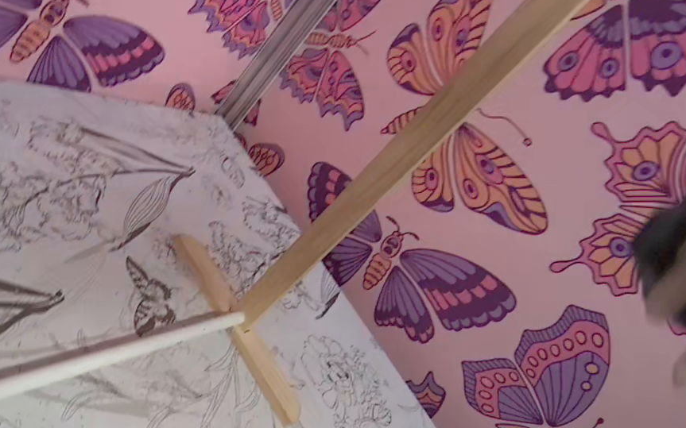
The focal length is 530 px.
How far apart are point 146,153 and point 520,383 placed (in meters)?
0.542

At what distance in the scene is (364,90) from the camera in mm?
847

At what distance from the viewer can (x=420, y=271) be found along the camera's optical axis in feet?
2.696

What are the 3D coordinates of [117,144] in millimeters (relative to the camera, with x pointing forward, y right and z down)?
(617, -269, -83)

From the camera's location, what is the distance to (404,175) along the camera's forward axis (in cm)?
46.8

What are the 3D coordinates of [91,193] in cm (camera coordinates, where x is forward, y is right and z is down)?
(52.5, -26.1, -2.5)

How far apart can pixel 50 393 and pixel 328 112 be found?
2.023ft

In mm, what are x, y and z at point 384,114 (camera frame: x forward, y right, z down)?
(835, 44, -127)

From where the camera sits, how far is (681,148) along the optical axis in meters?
0.713

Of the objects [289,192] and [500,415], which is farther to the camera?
[289,192]

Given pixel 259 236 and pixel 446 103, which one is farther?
pixel 259 236

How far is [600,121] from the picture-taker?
742 millimetres

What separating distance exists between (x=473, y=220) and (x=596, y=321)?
170 millimetres

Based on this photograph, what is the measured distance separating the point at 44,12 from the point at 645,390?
768 mm

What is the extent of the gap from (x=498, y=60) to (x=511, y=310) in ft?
1.350

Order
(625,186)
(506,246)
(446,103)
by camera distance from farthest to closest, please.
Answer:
(506,246) > (625,186) > (446,103)

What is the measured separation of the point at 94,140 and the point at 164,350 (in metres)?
0.270

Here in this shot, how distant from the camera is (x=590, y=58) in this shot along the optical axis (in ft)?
2.451

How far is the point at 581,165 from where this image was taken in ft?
2.453

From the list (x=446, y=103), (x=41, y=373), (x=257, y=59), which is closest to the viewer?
(x=41, y=373)

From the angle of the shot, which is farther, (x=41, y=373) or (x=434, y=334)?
(x=434, y=334)

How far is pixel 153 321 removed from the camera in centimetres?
47.9

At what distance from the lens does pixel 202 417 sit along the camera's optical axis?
17.72 inches
